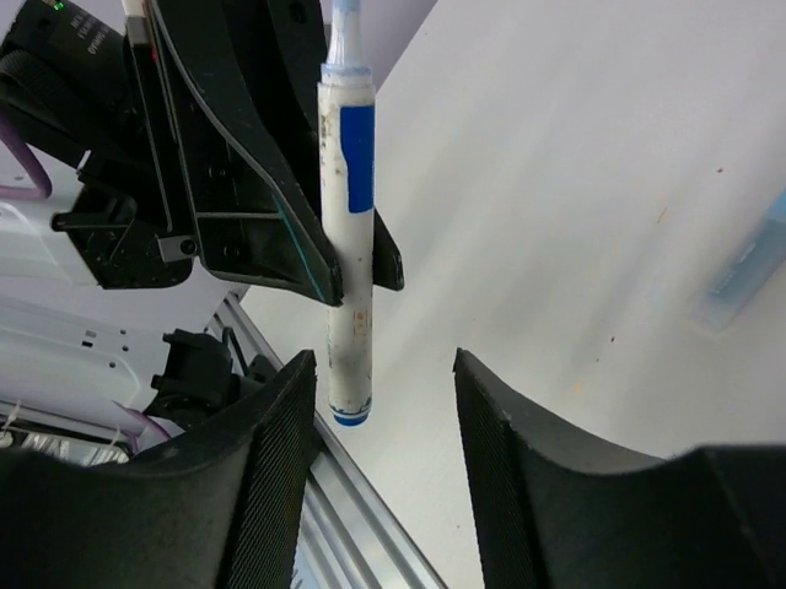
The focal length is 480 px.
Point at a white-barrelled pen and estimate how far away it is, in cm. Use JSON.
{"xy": [345, 92], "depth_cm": 11.3}
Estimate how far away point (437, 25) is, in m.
0.695
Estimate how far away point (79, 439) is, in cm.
71.9
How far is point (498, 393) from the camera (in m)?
0.107
